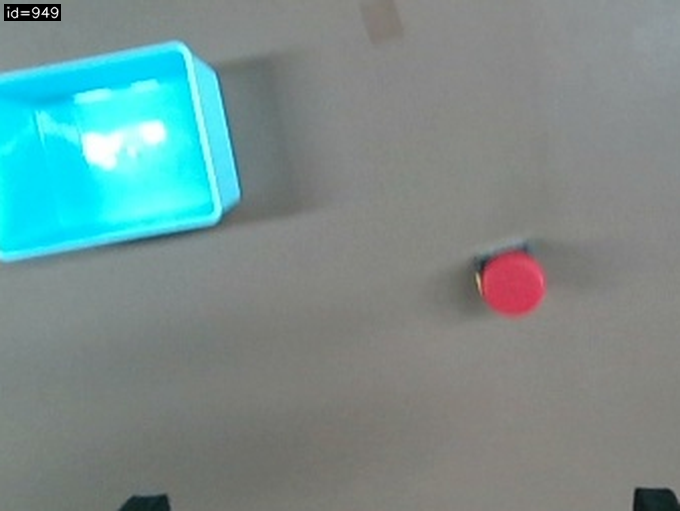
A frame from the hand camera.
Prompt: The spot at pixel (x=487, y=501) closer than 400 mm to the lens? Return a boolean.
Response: False

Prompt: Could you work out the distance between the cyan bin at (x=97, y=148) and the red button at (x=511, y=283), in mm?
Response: 304 mm

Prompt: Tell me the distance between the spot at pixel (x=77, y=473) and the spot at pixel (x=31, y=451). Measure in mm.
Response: 37 mm

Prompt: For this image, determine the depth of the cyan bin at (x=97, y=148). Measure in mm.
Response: 570 mm

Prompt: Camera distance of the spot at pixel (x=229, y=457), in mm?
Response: 587 mm

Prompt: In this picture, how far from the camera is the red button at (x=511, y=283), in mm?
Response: 464 mm

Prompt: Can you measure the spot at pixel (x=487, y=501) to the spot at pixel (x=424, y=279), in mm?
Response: 168 mm

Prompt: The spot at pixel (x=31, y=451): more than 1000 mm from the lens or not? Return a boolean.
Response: False

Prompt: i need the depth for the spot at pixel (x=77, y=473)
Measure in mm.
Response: 607 mm

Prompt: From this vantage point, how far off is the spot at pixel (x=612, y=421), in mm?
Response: 541 mm

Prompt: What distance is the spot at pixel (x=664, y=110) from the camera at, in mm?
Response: 505 mm

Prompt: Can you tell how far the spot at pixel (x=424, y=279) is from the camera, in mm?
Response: 547 mm

